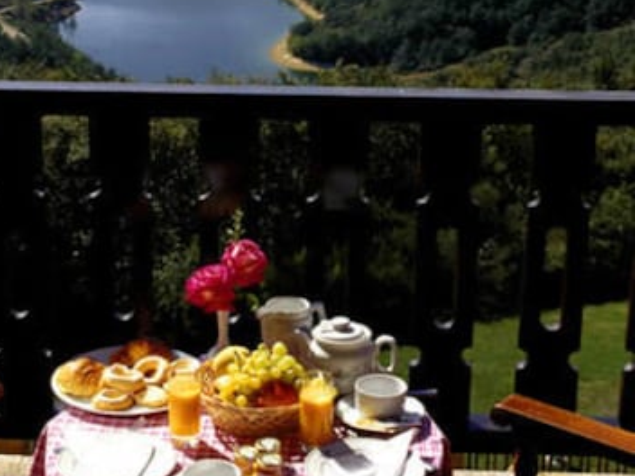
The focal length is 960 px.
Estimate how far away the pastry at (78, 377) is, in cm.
207.0
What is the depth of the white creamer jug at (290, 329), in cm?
203.9
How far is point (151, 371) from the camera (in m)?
2.113
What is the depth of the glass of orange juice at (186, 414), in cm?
190.5
